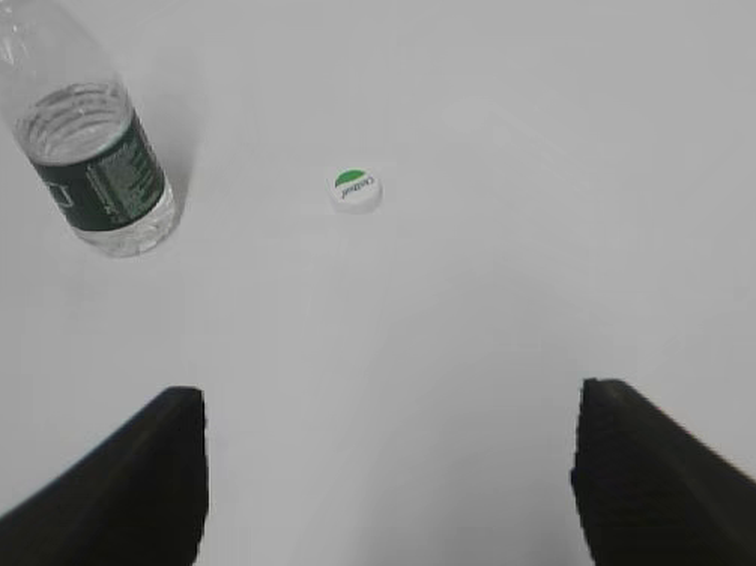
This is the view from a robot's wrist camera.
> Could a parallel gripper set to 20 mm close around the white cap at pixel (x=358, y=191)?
no
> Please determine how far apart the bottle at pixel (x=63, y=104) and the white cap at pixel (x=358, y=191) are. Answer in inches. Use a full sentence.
Going straight from the bottle at pixel (x=63, y=104) to the white cap at pixel (x=358, y=191) covers 6.3 in.
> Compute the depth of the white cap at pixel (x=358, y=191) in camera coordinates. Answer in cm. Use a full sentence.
The white cap at pixel (x=358, y=191) is at a depth of 43.0 cm.
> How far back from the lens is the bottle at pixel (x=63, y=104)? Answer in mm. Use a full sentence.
The distance from the camera to the bottle at pixel (x=63, y=104) is 338 mm.
